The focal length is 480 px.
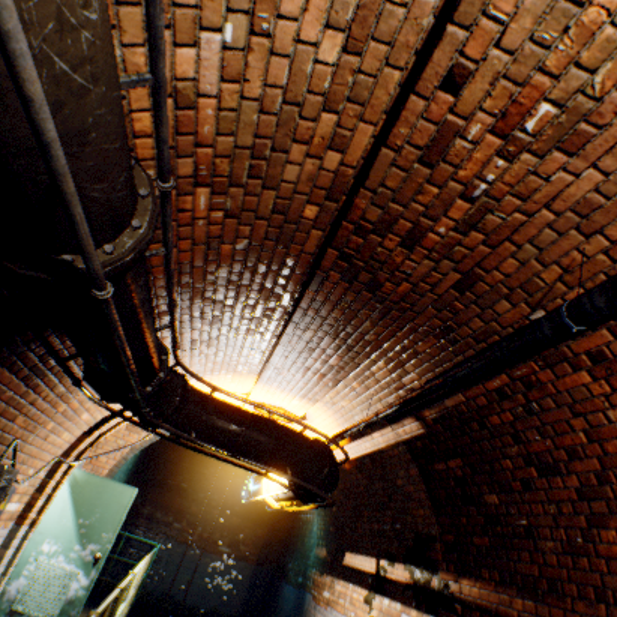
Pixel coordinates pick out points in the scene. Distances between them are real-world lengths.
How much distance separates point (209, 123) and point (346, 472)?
6.27 m

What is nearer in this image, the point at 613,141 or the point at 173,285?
the point at 613,141

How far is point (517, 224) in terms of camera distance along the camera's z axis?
242 cm

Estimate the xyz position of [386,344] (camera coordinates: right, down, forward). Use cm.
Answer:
(71, 34, 428)

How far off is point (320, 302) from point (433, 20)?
2.23 meters

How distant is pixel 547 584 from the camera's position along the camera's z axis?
135 inches

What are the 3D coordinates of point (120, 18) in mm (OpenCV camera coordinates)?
(-637, -985, 1765)

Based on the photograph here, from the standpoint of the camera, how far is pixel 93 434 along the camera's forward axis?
230 inches

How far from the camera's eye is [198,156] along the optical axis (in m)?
2.50

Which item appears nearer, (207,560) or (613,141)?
(613,141)

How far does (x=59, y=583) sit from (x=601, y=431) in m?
6.99

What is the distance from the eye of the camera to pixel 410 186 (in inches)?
96.7

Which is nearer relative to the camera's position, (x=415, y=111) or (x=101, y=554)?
(x=415, y=111)

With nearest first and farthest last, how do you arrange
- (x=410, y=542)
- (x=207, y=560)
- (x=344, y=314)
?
(x=344, y=314) → (x=410, y=542) → (x=207, y=560)

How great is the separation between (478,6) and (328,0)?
0.54 m

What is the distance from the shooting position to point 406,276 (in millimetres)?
3124

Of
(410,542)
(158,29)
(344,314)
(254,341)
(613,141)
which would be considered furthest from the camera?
(410,542)

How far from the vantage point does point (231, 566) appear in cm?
1300

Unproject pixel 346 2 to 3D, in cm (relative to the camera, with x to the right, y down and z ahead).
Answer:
(14, -111, 184)

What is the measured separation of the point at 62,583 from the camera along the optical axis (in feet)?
21.1

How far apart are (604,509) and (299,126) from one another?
9.88ft

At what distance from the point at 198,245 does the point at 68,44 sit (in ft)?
7.37

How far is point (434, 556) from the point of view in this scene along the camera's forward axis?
5.00 metres
